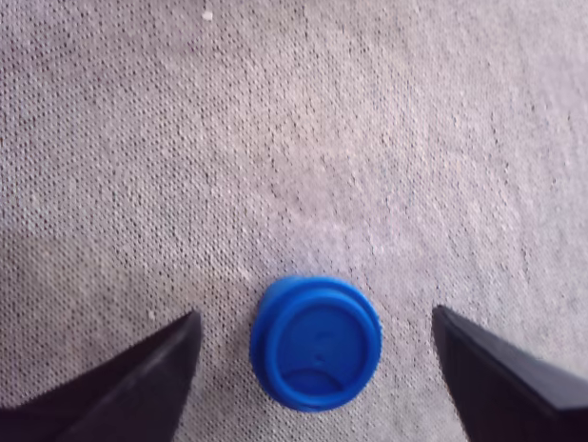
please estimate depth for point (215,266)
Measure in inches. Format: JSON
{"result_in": 5.7}
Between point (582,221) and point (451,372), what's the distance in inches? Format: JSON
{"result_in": 4.0}
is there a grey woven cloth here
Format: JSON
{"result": true}
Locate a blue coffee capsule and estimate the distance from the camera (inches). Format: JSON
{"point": [316, 343], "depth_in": 4.4}
